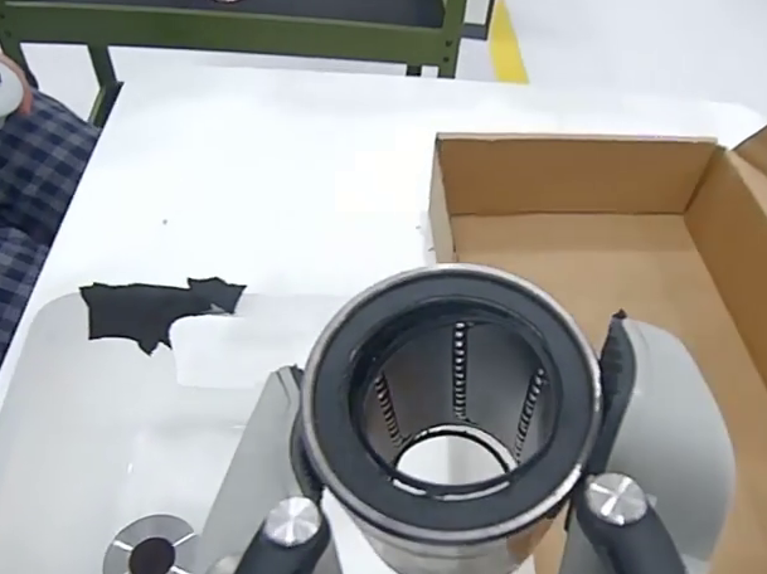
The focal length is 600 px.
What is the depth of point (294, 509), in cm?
9.1
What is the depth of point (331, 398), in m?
0.11
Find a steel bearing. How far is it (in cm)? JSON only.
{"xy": [448, 495], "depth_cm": 9.8}
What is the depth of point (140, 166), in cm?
44.6
